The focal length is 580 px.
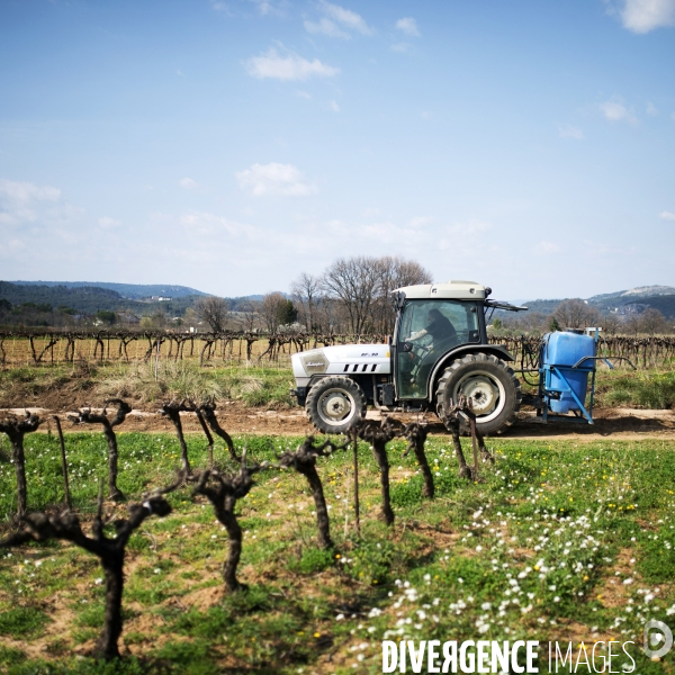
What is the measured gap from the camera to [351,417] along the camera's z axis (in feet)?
32.0

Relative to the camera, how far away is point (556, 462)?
7.98 m

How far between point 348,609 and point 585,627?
5.85ft

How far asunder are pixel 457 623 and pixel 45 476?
625 centimetres

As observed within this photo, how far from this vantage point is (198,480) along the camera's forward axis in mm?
4855

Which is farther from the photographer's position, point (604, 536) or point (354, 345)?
point (354, 345)

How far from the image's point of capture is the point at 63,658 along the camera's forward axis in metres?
4.08

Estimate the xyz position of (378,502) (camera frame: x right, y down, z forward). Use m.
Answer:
(0.47, 1.91, 6.66)

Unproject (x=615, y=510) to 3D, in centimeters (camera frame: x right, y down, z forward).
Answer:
(305, 189, 630)

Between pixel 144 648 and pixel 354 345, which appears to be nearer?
pixel 144 648

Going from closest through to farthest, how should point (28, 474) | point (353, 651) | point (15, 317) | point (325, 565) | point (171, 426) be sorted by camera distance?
point (353, 651) → point (325, 565) → point (28, 474) → point (171, 426) → point (15, 317)

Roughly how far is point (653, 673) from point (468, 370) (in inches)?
224

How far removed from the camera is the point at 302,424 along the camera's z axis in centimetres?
1137

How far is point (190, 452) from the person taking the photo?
8.98 meters

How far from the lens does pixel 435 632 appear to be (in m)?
4.10

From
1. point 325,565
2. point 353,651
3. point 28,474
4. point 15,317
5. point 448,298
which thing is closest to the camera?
point 353,651

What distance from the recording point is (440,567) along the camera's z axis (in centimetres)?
502

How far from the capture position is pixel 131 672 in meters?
3.77

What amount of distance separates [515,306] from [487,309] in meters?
0.47

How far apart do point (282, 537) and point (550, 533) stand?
2.66 meters

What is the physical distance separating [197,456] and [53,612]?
4063 mm

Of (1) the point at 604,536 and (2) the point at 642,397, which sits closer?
(1) the point at 604,536

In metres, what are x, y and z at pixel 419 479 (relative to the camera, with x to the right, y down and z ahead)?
(1.02, 1.78, 7.20)
